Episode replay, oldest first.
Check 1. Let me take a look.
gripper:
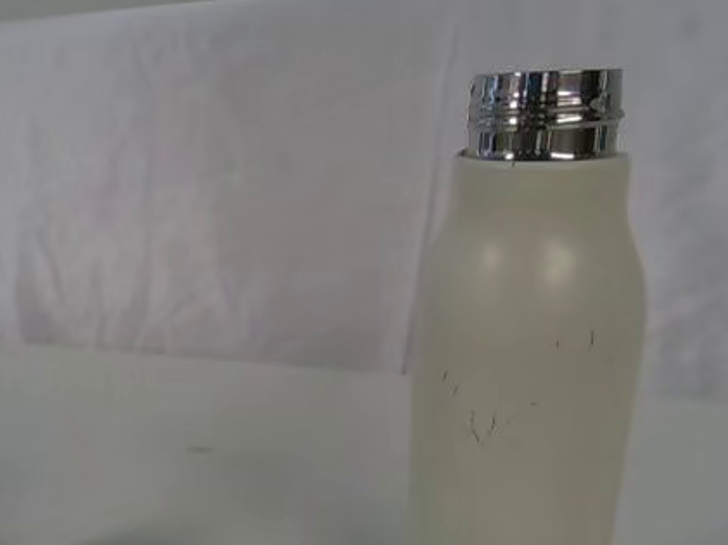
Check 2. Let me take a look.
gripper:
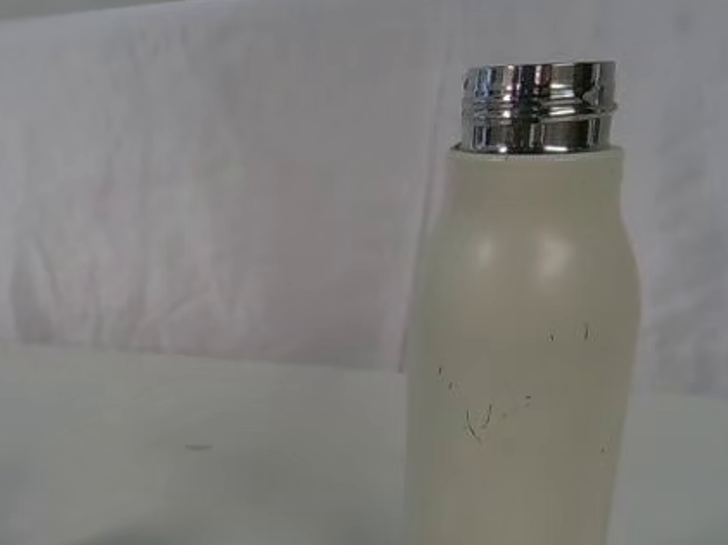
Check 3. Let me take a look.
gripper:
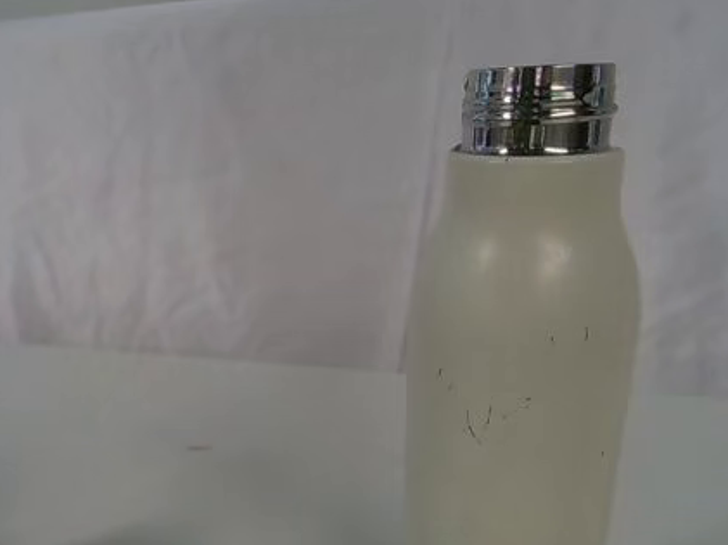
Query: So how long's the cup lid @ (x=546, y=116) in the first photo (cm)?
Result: 4 cm
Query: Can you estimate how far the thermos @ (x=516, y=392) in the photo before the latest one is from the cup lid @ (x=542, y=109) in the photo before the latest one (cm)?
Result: 8 cm
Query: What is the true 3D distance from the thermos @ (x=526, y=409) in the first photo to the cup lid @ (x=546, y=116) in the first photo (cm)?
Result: 8 cm
